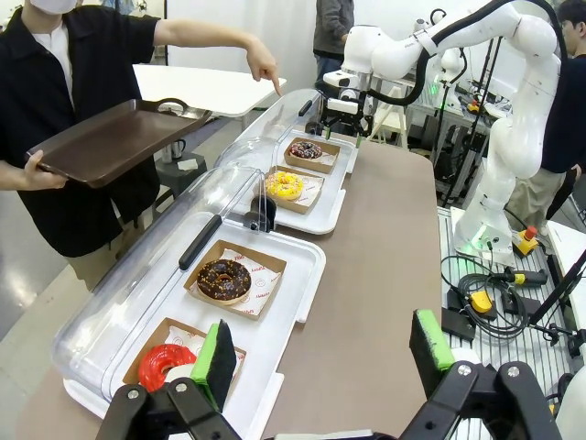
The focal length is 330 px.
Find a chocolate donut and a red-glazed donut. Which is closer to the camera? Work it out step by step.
Chocolate donut: at (222, 279), depth: about 55.2 cm
Red-glazed donut: at (166, 357), depth: about 42.4 cm
Depths: 42.4 < 55.2
Closer to the camera: red-glazed donut
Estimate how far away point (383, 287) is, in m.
0.621
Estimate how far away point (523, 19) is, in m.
0.498
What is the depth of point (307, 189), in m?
0.812
